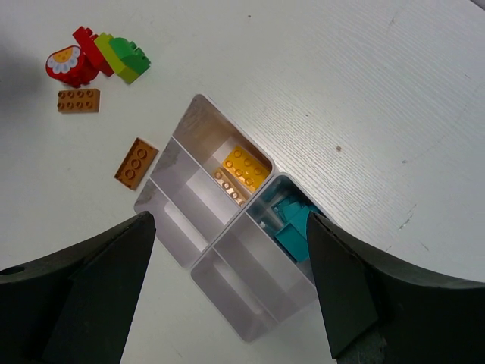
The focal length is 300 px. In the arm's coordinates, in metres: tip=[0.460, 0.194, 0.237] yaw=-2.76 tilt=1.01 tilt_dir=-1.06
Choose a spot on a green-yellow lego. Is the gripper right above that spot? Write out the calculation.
Green-yellow lego: pixel (122, 70)
Spot straight below the gripper: (272, 219)
Offset right in the image ≈ -0.193 m
Offset up in the image ≈ 0.193 m
Image right, in the arm's axes = (cos(yaw), sin(yaw)) = (cos(-2.76), sin(-2.76)) = (-0.928, -0.372)
Image up, in the arm's axes = (-sin(yaw), cos(yaw)) = (0.372, -0.928)
Move = offset right × image right + offset up × image up = -0.193 × (-0.928, -0.372) + 0.193 × (0.372, -0.928) = (0.251, -0.107) m
Goal = tip + move = (0.460, 0.194) + (0.251, -0.107) = (0.711, 0.087) m
Length of the move = √(0.251² + (-0.107)²) = 0.273 m
Lined up (within 0.02 m)? 0.273 ≥ 0.02, so no
